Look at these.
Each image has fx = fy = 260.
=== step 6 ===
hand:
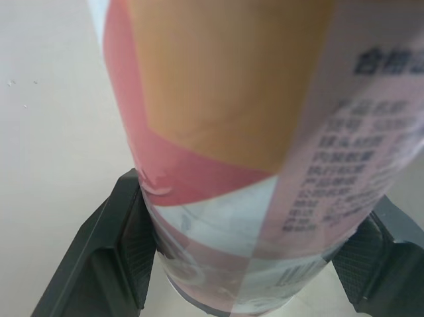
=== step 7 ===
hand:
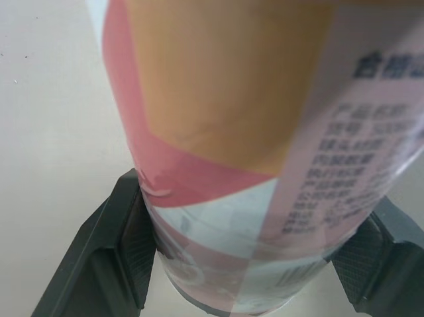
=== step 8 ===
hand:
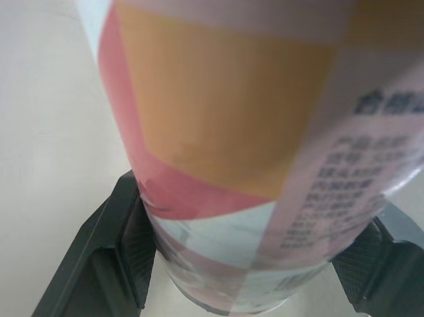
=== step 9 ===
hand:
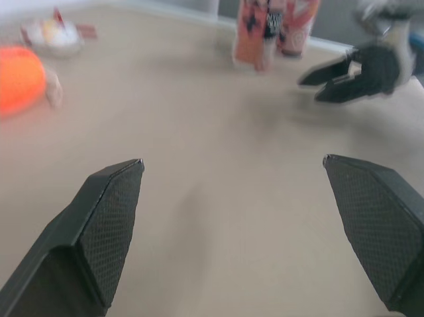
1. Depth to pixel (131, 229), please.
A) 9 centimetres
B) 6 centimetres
A)
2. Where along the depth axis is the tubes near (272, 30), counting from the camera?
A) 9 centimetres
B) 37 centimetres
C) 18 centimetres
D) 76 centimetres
B)
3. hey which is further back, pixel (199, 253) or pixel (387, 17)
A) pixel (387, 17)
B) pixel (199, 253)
A)
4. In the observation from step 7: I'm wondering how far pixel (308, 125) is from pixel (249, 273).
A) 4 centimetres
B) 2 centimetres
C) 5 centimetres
A)
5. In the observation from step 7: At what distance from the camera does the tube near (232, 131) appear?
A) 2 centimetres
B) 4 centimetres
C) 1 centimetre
B)
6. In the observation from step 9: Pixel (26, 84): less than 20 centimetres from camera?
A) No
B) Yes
A)
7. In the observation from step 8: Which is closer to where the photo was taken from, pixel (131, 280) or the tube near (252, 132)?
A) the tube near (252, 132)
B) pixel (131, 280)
A)
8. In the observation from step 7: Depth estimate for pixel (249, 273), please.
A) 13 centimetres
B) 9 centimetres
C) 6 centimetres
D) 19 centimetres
C)
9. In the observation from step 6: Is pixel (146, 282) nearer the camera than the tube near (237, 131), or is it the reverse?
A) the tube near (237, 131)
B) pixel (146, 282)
A)
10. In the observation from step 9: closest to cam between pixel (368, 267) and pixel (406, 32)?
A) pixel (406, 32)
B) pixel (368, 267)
B)
